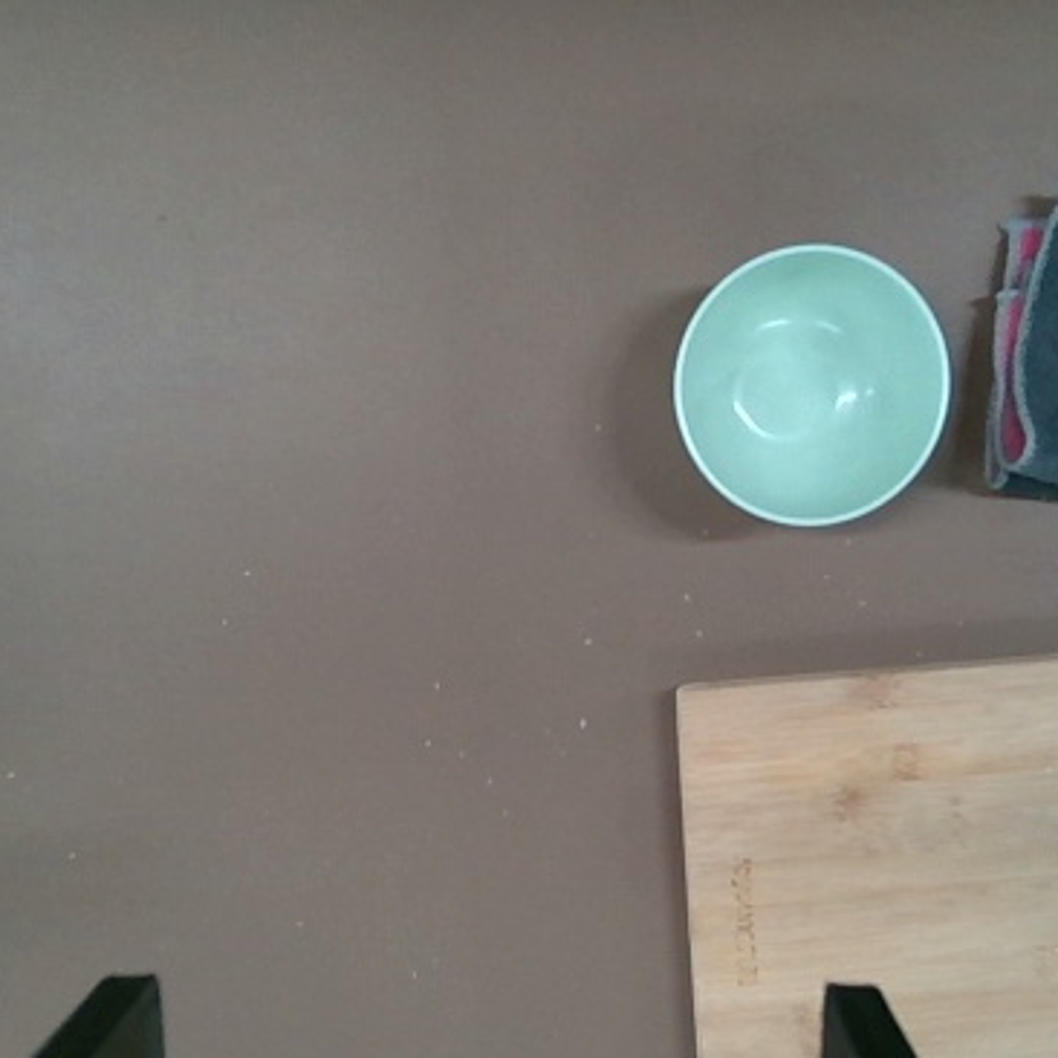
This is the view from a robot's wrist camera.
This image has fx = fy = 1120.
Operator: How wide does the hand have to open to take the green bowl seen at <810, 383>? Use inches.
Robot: 4.7 in
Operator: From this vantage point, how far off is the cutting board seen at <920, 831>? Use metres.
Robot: 0.552 m
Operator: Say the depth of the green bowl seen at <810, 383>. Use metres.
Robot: 0.520 m
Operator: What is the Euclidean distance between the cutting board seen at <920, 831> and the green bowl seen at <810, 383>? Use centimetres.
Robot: 22.6 cm
